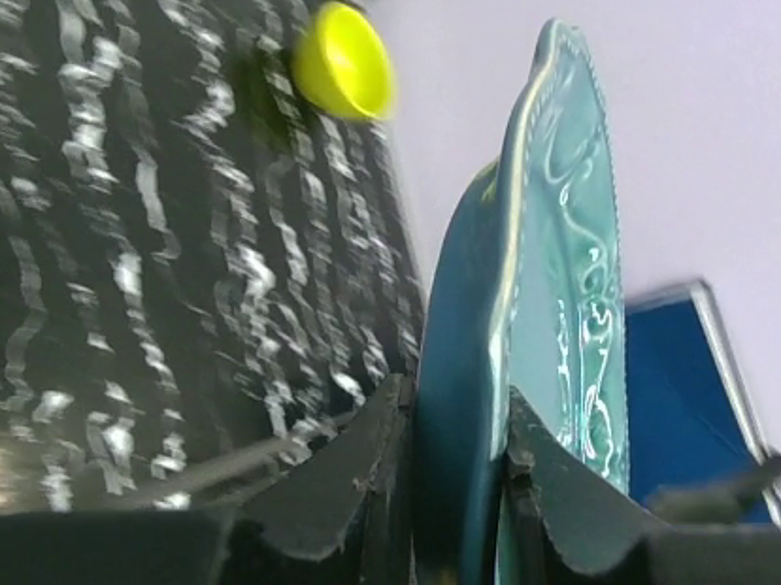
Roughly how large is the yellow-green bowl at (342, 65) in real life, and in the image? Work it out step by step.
Physical size ≈ 11.0 cm
Edges: (343, 4), (343, 117)
Size in pixels = 117 - 4 = 113 px
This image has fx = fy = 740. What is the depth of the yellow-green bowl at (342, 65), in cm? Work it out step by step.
Depth = focal length × physical size / size in pixels = 740 × 11.0 / 113 = 72.0 cm
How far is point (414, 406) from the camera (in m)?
0.124
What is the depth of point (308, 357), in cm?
63.7
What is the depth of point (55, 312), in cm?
44.0
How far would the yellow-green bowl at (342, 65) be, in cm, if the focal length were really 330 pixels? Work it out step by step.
Depth = focal length × physical size / size in pixels = 330 × 11.0 / 113 = 32.1 cm
